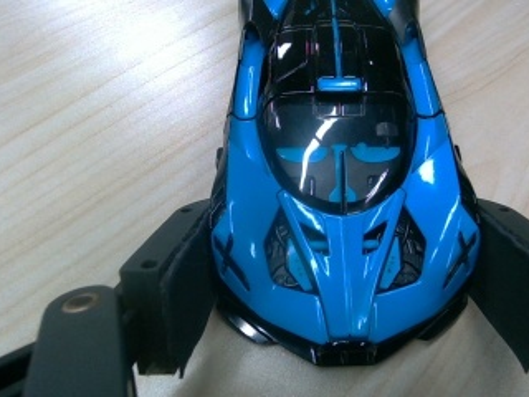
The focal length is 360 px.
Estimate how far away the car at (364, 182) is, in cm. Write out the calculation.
Physical size: about 5.9 cm
Endpoints: (215, 182), (468, 182)
Size in the image = 468 - 215 = 253 px
Distance from the camera = focal length * physical size / size in the image = 360 * 5.9 / 253 = 8.4 cm
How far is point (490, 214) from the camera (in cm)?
8.2
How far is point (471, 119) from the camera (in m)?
0.135
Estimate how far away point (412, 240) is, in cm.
7.8
